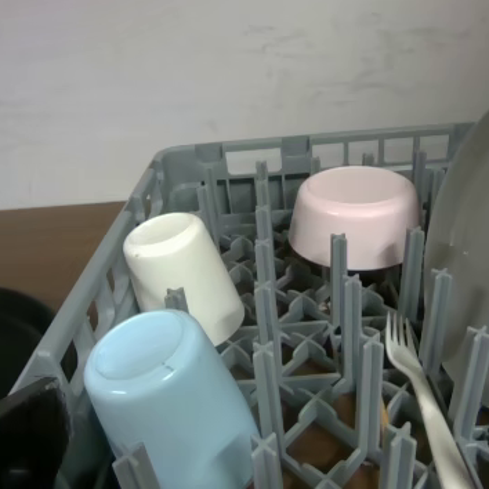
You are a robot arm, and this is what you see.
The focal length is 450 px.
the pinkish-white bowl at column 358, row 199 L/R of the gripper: right
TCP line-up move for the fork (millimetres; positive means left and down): (-85, 121)
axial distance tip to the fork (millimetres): 111
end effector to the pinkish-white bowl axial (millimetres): 263
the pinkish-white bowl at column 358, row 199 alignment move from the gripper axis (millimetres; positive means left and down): (-60, 48)
